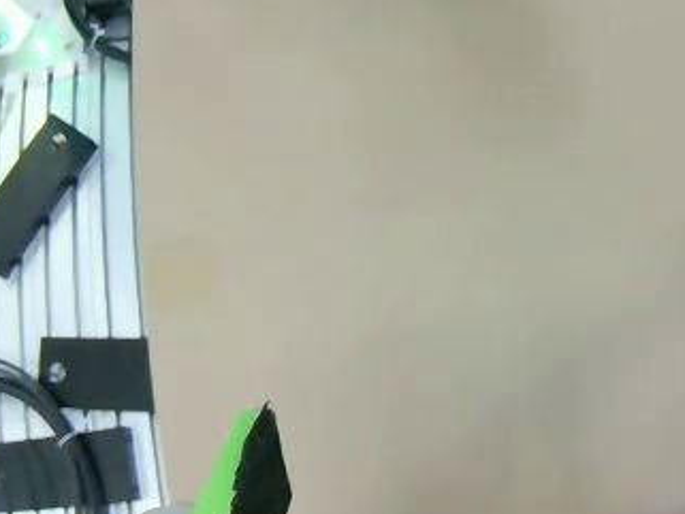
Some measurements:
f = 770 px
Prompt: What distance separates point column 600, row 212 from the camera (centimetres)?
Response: about 44.1cm

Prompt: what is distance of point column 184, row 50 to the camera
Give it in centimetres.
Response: about 52.7cm

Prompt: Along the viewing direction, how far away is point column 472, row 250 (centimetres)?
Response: about 44.8cm

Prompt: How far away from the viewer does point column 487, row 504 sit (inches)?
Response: about 16.0in

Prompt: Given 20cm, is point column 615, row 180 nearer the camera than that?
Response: no

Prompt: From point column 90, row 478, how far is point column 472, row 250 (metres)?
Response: about 0.354m

